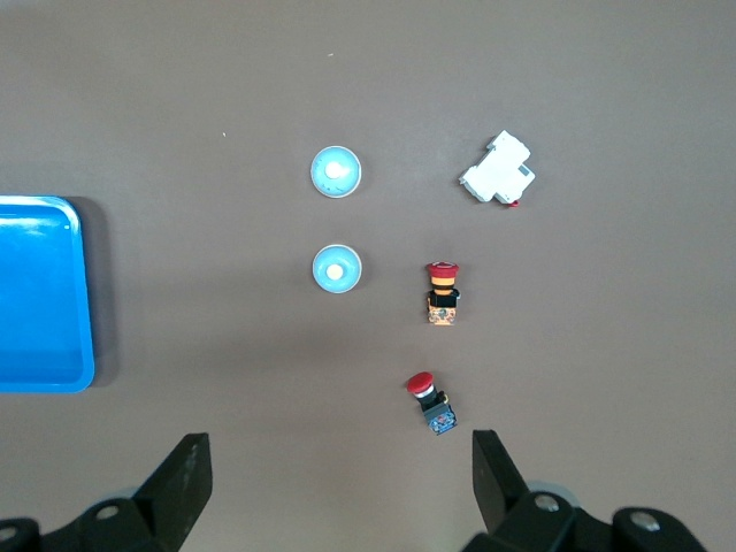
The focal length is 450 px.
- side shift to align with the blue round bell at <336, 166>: left by 1.1 in
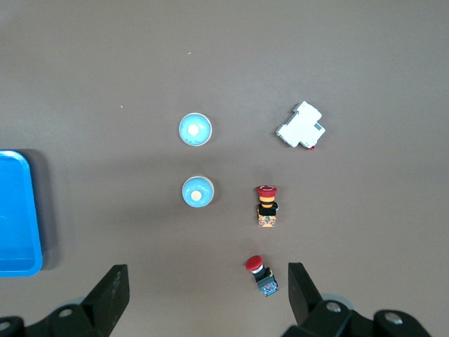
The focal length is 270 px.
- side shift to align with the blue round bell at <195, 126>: left by 1.7 in
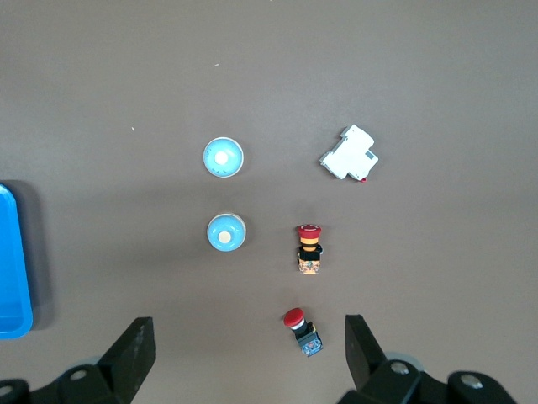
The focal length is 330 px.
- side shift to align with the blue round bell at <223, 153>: left by 2.3 in
